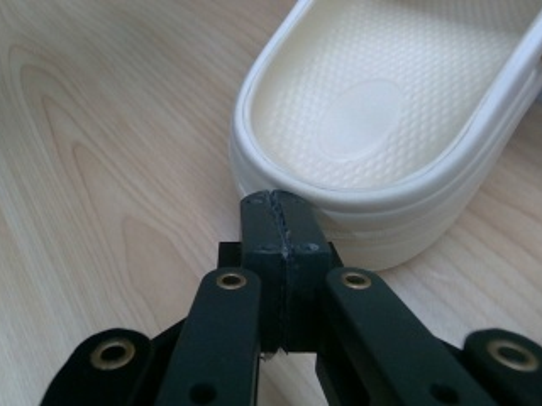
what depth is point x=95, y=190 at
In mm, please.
170 mm
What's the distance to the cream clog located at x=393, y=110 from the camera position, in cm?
14.3 cm
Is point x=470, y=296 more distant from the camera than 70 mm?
yes
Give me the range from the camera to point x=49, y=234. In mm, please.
160 mm
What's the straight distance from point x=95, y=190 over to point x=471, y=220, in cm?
16.4 cm
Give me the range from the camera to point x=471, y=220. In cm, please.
15.0 cm
